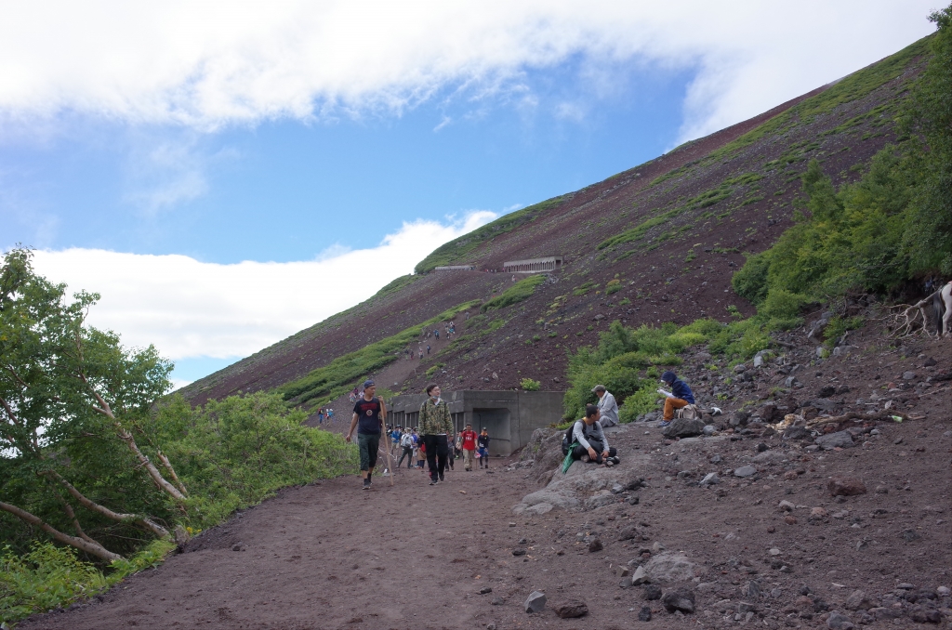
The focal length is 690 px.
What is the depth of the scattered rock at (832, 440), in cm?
685.9
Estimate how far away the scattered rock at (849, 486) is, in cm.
535.5
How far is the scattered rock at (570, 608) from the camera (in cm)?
432.8
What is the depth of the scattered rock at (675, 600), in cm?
419.5
